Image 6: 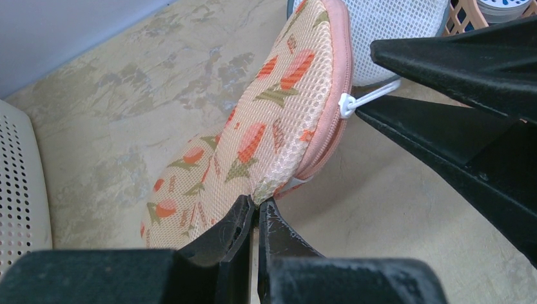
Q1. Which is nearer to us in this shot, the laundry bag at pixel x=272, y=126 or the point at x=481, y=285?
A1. The laundry bag at pixel x=272, y=126.

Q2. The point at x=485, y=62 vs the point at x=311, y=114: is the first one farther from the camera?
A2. No.

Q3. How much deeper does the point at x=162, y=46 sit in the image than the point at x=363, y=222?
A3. 143 mm.

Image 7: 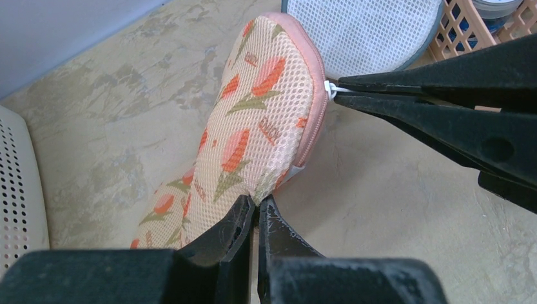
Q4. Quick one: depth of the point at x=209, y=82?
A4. 400 mm.

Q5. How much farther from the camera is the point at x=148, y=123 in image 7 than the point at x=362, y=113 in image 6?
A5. 275 mm.

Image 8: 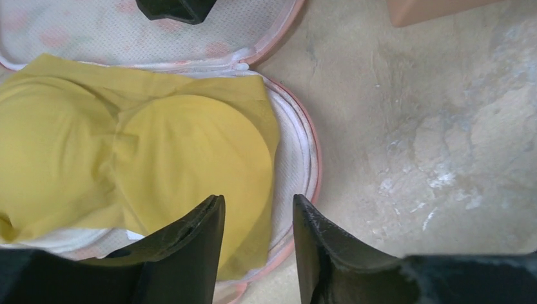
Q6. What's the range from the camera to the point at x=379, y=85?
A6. 229 mm.

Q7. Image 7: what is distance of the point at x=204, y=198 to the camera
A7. 178 mm.

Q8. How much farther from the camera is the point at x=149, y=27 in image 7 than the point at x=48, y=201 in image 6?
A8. 94 mm.

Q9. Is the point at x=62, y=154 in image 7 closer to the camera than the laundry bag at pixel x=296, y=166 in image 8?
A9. No.

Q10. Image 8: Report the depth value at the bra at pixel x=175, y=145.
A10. 226 mm.

